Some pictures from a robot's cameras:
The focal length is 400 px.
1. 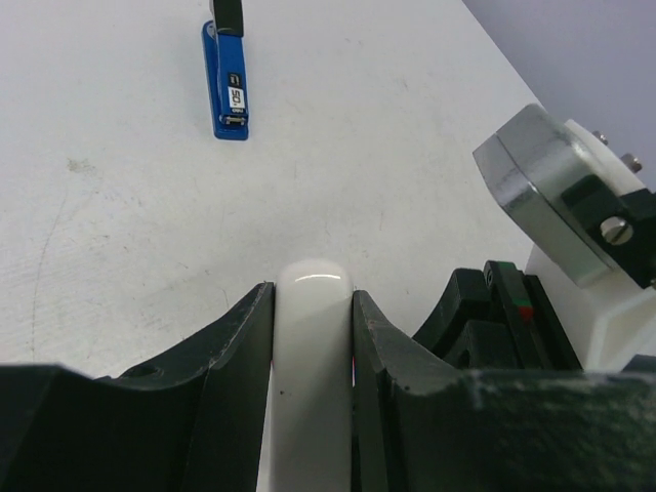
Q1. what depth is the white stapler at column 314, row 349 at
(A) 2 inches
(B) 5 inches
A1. (B)

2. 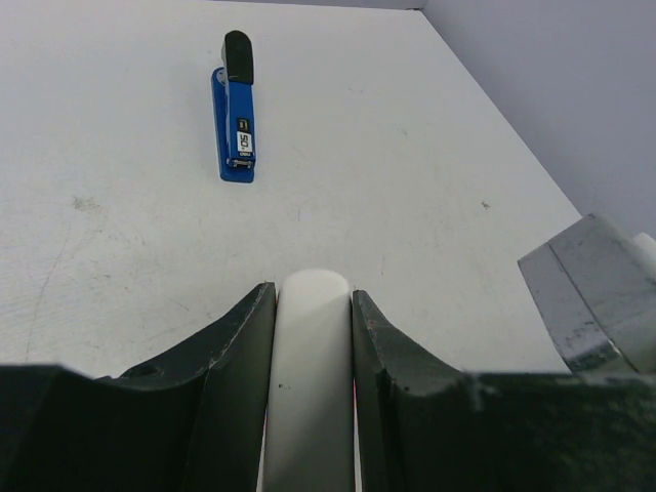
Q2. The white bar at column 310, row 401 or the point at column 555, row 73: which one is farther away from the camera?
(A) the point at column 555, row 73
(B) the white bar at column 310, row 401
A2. (A)

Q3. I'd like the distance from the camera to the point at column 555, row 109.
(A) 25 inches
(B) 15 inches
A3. (A)

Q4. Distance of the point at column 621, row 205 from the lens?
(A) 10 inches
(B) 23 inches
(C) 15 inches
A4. (B)

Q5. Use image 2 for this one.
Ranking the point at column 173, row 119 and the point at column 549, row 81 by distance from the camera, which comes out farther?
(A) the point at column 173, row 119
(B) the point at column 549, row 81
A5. (B)

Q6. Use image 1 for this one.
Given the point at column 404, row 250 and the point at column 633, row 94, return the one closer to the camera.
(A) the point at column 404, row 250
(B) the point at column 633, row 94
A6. (A)

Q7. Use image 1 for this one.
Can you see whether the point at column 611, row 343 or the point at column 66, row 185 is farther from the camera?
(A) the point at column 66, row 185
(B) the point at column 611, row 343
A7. (A)

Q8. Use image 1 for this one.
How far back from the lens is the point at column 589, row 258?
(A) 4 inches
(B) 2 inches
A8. (A)

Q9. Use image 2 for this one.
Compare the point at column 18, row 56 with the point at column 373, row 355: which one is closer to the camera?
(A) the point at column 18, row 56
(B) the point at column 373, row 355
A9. (B)

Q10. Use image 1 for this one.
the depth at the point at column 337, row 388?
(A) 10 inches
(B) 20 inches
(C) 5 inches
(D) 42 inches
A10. (C)

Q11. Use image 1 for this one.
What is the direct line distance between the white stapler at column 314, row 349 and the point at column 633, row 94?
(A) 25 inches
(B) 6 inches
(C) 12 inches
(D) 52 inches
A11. (A)

